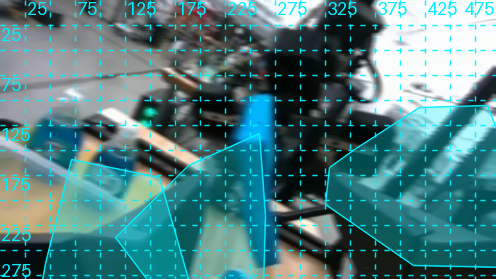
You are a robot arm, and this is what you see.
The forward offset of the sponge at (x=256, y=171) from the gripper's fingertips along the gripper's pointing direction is 2.5 cm.
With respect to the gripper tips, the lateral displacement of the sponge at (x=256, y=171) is 0.7 cm to the left.
